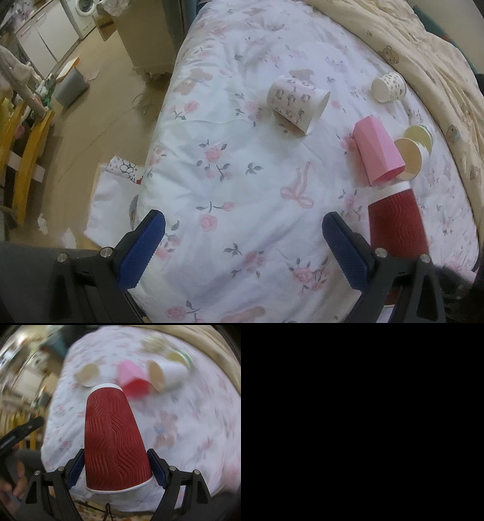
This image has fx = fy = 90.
Question: Determine whether the red ribbed paper cup at (113,436) is located at a distance greater than 10 cm from the camera. Return a boolean.
Answer: false

Question: Camera-to-spot at pixel (71,473) range in cm? Tell me briefly.
Answer: Its depth is about 6.5 cm.

Question: What is the direct line distance between the red ribbed paper cup at (113,436) and the spot at pixel (126,436) in cm? Tell me briefly.
Answer: It's about 1.2 cm.

